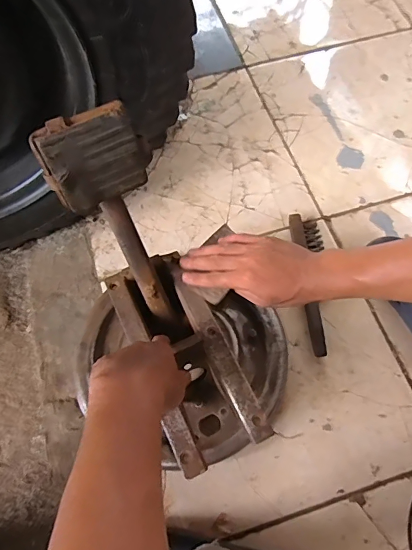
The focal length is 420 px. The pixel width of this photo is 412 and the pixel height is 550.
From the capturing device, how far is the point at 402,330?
2.116 ft

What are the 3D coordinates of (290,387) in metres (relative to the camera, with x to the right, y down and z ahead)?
(0.124, 0.164, 0.618)

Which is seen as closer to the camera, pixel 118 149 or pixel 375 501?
pixel 118 149

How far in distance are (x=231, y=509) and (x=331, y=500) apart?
132mm

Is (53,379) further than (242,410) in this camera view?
Yes

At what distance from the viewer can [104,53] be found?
0.427 m

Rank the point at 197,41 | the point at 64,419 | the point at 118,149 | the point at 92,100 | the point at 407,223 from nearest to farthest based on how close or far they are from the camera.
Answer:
1. the point at 118,149
2. the point at 92,100
3. the point at 64,419
4. the point at 407,223
5. the point at 197,41

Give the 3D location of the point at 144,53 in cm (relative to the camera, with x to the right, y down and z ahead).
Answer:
(-6.6, -23.6, 44.2)

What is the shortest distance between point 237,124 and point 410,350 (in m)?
0.525

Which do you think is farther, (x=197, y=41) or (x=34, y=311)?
(x=197, y=41)

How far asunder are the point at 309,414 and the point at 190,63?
1.631ft

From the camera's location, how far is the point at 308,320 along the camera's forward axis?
0.631 m

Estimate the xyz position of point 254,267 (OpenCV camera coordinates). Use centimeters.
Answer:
(5.4, -0.9, 46.2)

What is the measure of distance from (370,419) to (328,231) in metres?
0.307

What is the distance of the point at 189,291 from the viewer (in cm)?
50.4

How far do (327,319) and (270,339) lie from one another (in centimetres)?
10.9

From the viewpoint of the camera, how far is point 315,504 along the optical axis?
0.554 m

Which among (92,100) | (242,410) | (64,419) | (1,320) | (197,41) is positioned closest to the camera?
(242,410)

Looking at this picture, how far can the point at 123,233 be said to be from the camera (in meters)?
0.462

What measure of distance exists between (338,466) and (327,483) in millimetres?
28

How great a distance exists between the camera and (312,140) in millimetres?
819

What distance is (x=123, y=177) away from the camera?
39.8 cm

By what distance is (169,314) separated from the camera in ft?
1.685
